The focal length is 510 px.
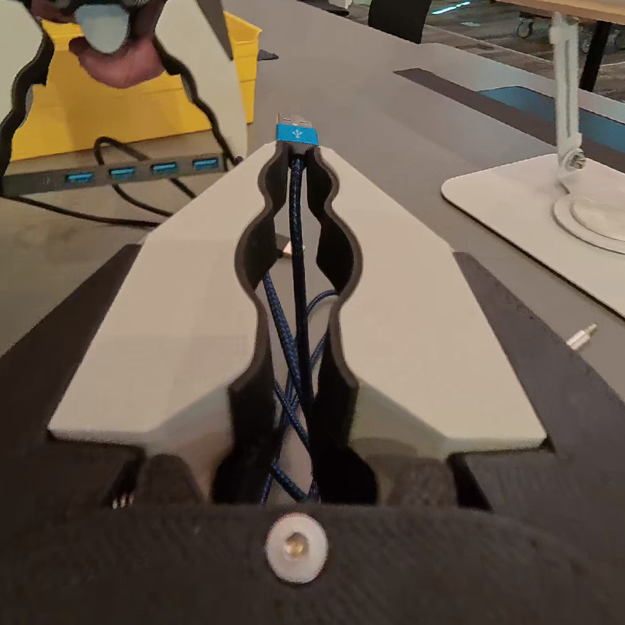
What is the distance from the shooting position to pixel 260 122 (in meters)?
0.541

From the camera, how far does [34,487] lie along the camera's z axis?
0.206 ft

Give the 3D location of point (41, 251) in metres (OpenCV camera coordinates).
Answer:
(-0.192, -0.047, 0.347)

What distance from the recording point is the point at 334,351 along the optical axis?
78mm

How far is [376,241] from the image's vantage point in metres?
0.096

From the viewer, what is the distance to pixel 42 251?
13.73 inches

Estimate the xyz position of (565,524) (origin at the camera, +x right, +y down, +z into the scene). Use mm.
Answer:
(27, 21, 63)

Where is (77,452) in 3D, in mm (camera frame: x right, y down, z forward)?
(-29, 16, 66)

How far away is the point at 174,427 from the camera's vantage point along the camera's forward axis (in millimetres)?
69

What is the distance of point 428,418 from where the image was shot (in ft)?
0.233

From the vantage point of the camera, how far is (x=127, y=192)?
16.30 inches

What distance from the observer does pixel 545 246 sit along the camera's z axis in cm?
35.5
